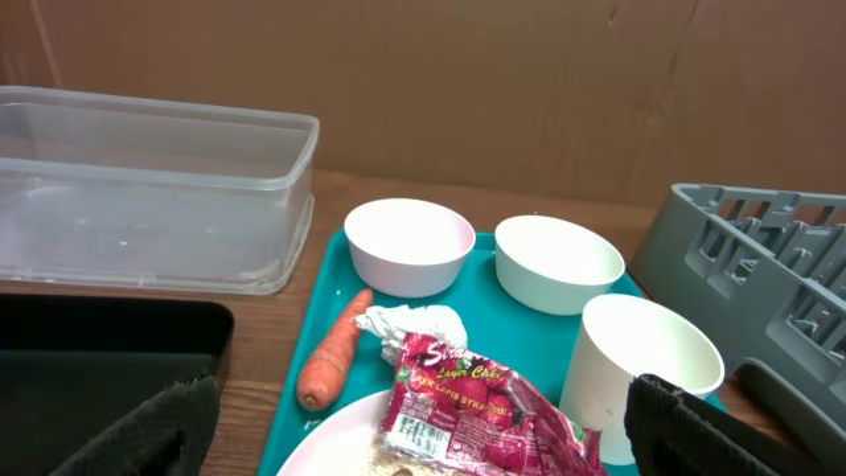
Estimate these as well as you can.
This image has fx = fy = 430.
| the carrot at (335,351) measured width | 24 millimeters |
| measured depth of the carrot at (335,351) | 281 millimeters |
